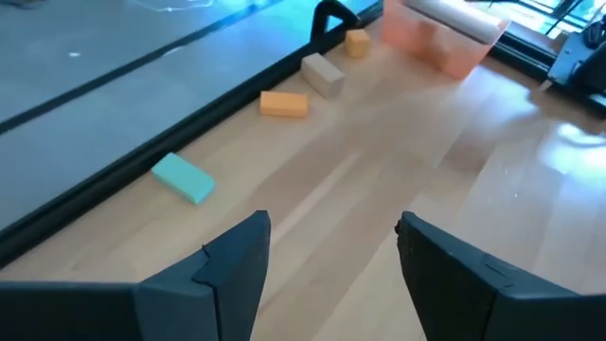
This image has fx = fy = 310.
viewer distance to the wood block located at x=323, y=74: 42.5 centimetres
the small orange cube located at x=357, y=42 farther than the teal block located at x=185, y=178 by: 16.3 centimetres
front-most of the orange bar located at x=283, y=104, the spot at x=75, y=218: the spot at x=75, y=218
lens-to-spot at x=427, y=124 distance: 43.5 centimetres
